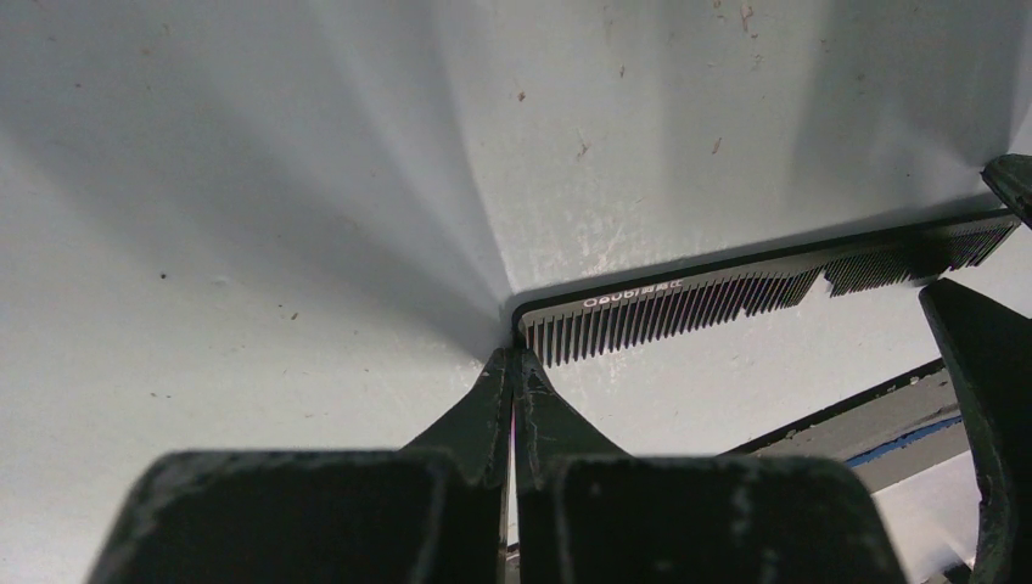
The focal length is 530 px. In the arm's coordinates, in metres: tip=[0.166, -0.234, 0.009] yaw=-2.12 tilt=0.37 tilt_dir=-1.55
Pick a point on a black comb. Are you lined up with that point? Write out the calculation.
Black comb: at (585, 323)
Where the gripper would land: (511, 354)
Gap right in the image: about 0.023 m
Gap up in the image: about 0.006 m
Image right, in the arm's axes = (cos(yaw), sin(yaw)) = (cos(-2.12), sin(-2.12)) = (-0.522, -0.853)
Image up, in the arm's axes = (-sin(yaw), cos(yaw)) = (0.853, -0.522)
Move = gap right * image right + gap up * image up = 0.023 * (-0.522, -0.853) + 0.006 * (0.853, -0.522) = (-0.007, -0.023) m
Goal = tip + move = (0.166, -0.234) + (-0.007, -0.023) = (0.159, -0.257) m
Distance to move = sqrt((-0.007)^2 + (-0.023)^2) = 0.024 m
Lined up (within 0.02 m)? 0.024 >= 0.02, so no
